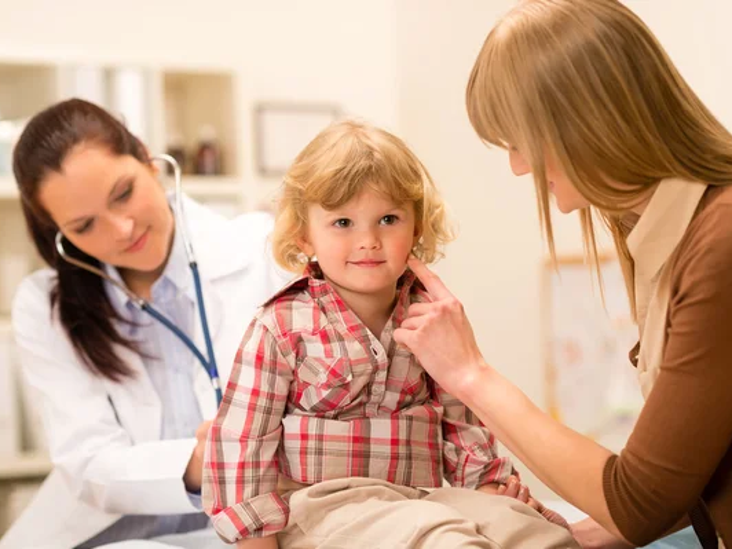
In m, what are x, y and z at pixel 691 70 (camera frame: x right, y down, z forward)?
(0.88, -0.55, 2.44)

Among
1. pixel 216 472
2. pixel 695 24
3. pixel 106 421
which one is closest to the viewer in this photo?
pixel 216 472

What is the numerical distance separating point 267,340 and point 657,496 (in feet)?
1.74

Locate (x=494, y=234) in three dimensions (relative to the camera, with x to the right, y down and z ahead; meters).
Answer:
(0.48, -0.15, 3.37)

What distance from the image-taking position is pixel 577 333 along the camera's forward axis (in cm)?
305

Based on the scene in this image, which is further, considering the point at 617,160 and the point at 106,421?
the point at 106,421

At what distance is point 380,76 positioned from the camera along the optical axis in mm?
4005

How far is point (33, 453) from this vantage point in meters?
3.02

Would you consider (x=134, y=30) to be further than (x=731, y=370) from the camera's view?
Yes

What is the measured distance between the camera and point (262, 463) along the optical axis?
1.20 m

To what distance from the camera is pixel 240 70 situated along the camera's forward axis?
3338mm

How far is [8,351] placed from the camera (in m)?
2.95

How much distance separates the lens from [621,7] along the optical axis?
3.49ft

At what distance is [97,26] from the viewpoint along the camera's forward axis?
348cm

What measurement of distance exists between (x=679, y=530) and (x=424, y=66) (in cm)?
269

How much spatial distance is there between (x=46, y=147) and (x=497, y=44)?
1013 millimetres

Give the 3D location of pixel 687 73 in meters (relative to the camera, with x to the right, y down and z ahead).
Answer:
(0.87, -0.54, 2.45)

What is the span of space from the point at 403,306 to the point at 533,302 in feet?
6.62

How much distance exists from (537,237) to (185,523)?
182 centimetres

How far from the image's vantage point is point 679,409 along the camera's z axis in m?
0.97

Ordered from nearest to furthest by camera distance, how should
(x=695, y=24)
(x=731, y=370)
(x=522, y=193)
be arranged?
(x=731, y=370) < (x=695, y=24) < (x=522, y=193)

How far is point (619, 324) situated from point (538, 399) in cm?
53

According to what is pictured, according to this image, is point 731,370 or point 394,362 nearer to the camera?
point 731,370
